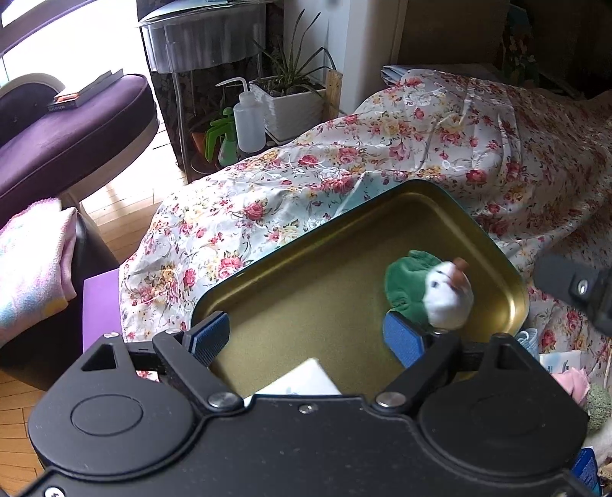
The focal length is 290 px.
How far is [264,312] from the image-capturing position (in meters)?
0.252

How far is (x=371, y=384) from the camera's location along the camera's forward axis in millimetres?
220

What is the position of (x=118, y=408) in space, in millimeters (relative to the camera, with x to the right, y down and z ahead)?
(-44, 37, 48)

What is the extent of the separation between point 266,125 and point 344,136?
0.241m

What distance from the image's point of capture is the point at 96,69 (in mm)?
584

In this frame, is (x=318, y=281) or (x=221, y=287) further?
(x=318, y=281)

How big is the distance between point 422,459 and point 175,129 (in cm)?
99.5

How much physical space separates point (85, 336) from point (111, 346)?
326mm

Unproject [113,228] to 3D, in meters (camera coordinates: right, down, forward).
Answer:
(-0.662, -0.071, 0.805)

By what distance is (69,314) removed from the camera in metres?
0.304

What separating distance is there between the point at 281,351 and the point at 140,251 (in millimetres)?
242

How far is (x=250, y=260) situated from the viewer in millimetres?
285

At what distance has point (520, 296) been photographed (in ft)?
0.796

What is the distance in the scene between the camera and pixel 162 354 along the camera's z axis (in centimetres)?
7.6

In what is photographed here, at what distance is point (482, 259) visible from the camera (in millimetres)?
278

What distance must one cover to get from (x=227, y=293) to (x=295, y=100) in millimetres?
406

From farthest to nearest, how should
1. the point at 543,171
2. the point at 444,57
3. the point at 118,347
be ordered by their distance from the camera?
the point at 444,57
the point at 543,171
the point at 118,347

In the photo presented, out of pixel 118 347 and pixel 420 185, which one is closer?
pixel 118 347

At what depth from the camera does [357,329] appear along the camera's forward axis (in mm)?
246

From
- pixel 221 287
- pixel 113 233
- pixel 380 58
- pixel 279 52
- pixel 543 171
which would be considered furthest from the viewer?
pixel 113 233

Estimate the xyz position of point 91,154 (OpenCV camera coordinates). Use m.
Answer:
(-0.491, -0.216, 0.482)

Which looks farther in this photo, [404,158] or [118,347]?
[404,158]

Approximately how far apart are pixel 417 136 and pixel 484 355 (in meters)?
0.315
